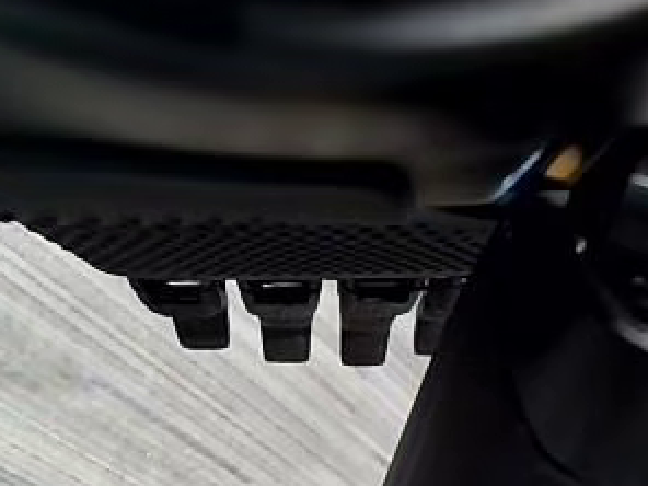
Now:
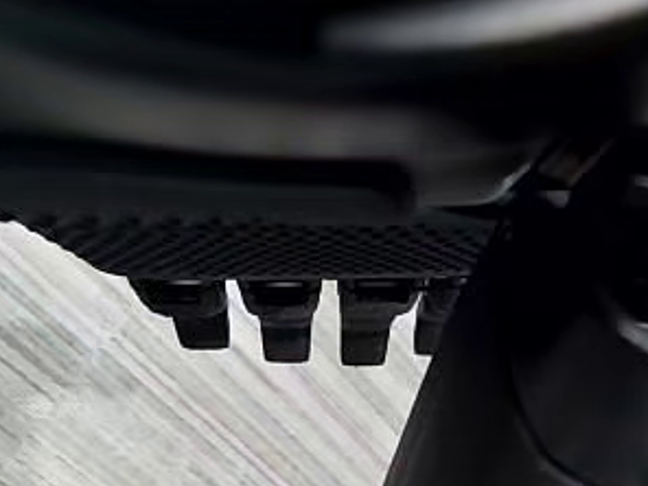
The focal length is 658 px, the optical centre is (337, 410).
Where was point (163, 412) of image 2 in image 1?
[56, 326]
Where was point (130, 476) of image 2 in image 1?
[29, 394]
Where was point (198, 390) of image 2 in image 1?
[93, 302]
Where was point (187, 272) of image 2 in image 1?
on the gripper
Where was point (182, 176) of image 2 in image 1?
on the gripper
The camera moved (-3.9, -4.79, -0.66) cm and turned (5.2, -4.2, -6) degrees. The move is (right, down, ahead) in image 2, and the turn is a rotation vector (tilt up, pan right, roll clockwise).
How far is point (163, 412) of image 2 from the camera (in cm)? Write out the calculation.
Match in image 1: (56, 326)
Lens distortion: small
Corrected for the turn = (56, 326) rotated by (-5.2, 4.2, 6) degrees = (120, 362)
Disparity in y = 362 − 412 = -50 px
Pixels from centre = 362 − 410 = -48 px
Depth = (focal length × move down − pixels from centre × move ahead) / disparity = (658 × (-4.79) − (-48) × (-0.66)) / (-50) = (-3151.82 − 31.68) / (-50) = -3183.5 / (-50) = 63.7 cm
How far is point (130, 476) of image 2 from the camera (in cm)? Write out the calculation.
Match in image 1: (29, 394)
Lens distortion: small
Corrected for the turn = (29, 394) rotated by (-5.2, 4.2, 6) degrees = (86, 425)
Disparity in y = 425 − 476 = -51 px
Pixels from centre = 425 − 410 = 15 px
Depth = (focal length × move down − pixels from centre × move ahead) / disparity = (658 × (-4.79) − 15 × (-0.66)) / (-51) = (-3151.82 − (-9.9)) / (-51) = -3141.92 / (-51) = 61.6 cm
